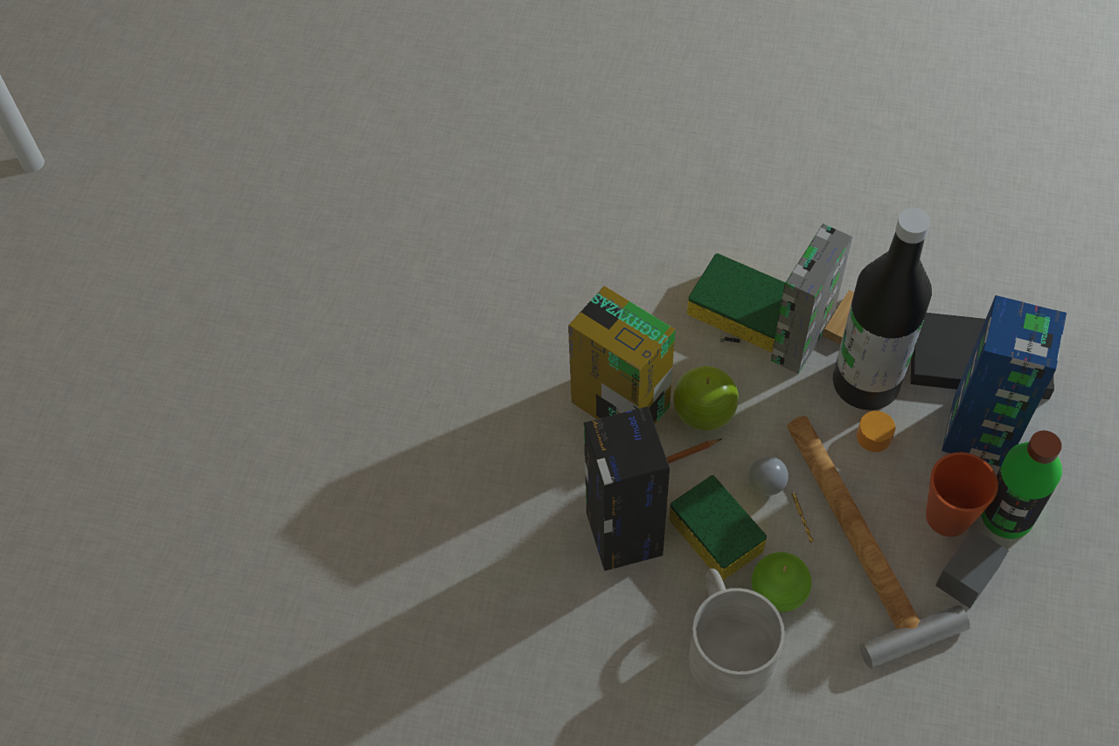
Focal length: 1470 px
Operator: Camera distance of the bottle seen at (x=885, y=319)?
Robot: 1.5 metres
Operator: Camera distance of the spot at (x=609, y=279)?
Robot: 1.7 metres
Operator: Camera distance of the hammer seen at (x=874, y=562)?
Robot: 1.5 metres
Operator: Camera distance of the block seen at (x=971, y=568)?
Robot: 1.5 metres
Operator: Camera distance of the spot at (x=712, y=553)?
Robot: 1.5 metres
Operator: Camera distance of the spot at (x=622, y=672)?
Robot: 1.5 metres
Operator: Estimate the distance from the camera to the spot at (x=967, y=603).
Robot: 1.5 metres
